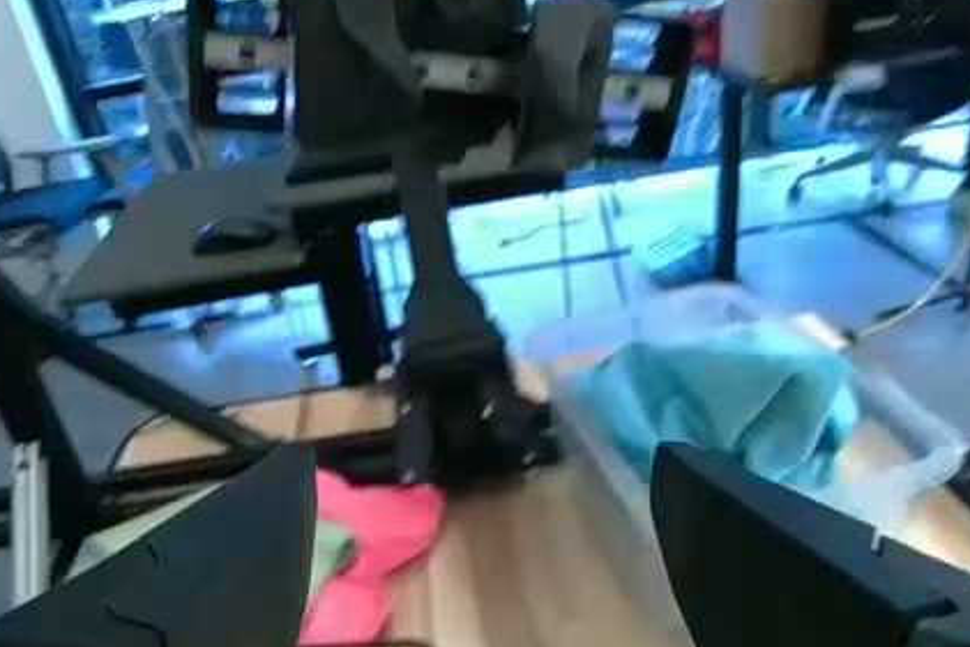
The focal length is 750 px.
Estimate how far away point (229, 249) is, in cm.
111.6
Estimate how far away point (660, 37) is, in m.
0.28
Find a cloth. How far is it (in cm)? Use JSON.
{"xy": [745, 394], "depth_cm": 43.2}
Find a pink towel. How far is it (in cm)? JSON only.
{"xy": [388, 514], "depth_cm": 62.0}
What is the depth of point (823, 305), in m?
2.51
